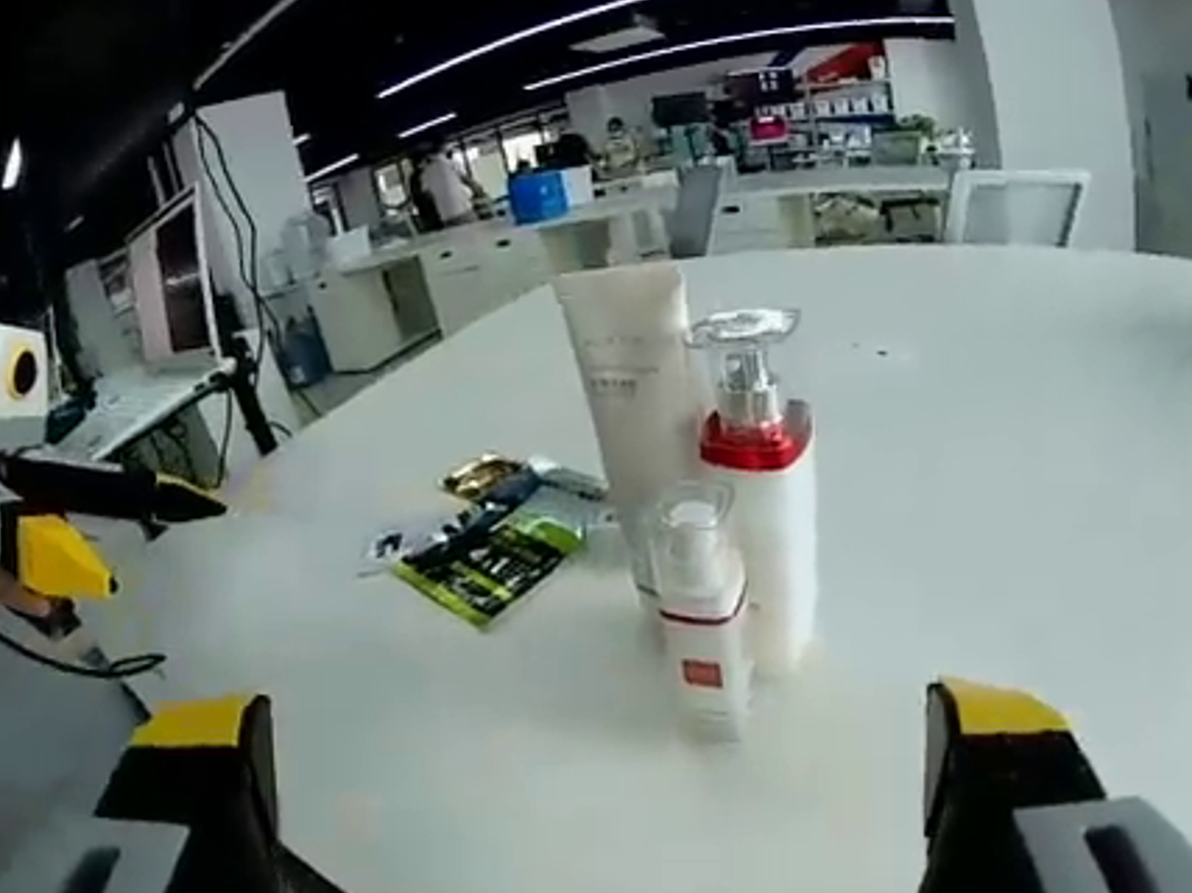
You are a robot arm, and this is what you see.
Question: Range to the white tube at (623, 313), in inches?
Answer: Its depth is about 8.8 in.

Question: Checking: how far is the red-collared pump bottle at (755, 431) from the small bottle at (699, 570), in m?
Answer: I'd say 0.054 m.

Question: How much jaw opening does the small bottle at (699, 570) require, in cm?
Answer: Something like 3.0 cm.

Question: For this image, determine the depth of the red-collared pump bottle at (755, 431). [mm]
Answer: Depth: 203 mm.

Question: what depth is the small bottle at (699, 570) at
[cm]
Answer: Around 18.6 cm.

